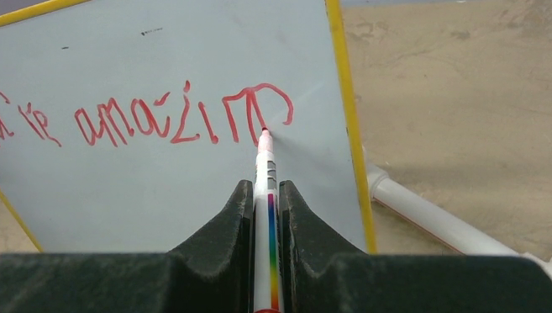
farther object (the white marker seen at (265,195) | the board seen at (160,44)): board
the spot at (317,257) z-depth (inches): 3.1
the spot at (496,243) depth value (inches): 11.3
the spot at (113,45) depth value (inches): 8.3
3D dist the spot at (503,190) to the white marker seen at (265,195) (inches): 11.1
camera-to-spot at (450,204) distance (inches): 13.3
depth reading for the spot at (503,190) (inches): 13.0
